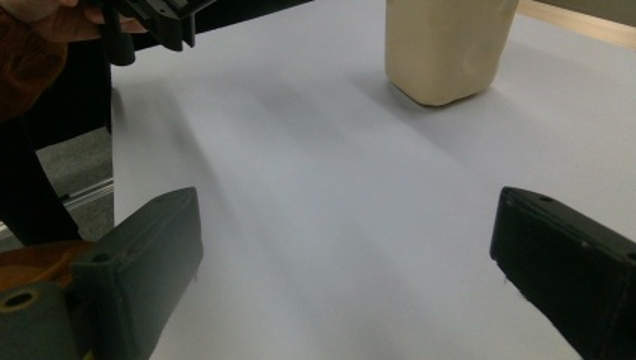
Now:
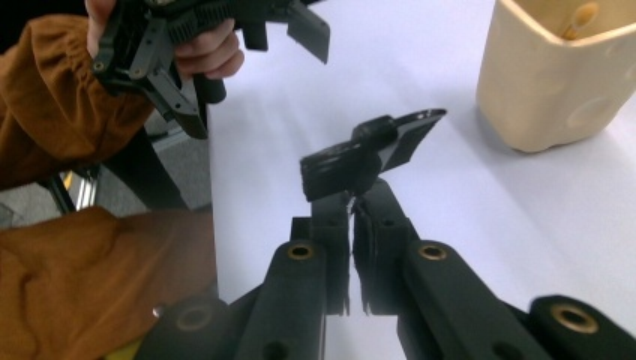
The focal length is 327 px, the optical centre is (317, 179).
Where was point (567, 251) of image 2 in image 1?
[487, 174]
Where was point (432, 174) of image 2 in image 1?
[354, 133]
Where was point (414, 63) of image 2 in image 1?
[327, 58]
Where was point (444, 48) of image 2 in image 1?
[353, 46]
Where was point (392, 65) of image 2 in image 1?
[307, 60]
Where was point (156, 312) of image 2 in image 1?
hidden
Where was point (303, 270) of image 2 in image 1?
on the gripper
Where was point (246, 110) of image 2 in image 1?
[158, 104]
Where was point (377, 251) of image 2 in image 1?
on the gripper
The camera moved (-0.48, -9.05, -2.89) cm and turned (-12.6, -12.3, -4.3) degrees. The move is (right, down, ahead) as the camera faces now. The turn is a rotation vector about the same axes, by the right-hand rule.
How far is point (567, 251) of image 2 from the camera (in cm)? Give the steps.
Match in image 1: (487, 174)
Lens distortion: small
Corrected for the turn = (487, 174) rotated by (12.6, 12.3, 4.3) degrees = (598, 112)
Shift in y = 112 - 251 = -139 px
Pixels from centre = 112 - 179 = -67 px
Depth = (focal length × move down - pixels from centre × move ahead) / shift = (327 × (-9.05) - (-67) × (-2.89)) / (-139) = (-2959.35 - 193.63) / (-139) = -3152.98 / (-139) = 22.7 cm
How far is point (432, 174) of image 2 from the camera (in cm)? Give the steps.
Match in image 1: (354, 133)
Lens distortion: small
Corrected for the turn = (354, 133) rotated by (12.6, 12.3, 4.3) degrees = (439, 57)
Shift in y = 57 - 174 = -117 px
Pixels from centre = 57 - 179 = -122 px
Depth = (focal length × move down - pixels from centre × move ahead) / shift = (327 × (-9.05) - (-122) × (-2.89)) / (-117) = (-2959.35 - 352.58) / (-117) = -3311.93 / (-117) = 28.3 cm
